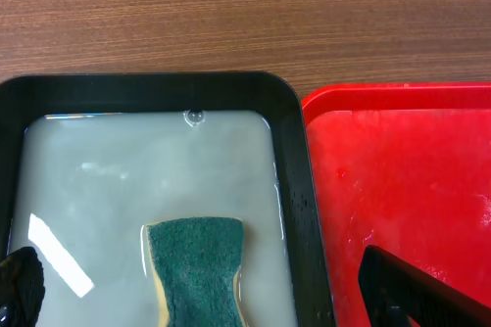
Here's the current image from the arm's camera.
Query: For alignment with the red tray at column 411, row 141, would you move the gripper left or right?
Result: right
Query: How far forward of the tool tip is the red tray, along the tool axis (cm)?
Result: 13.8
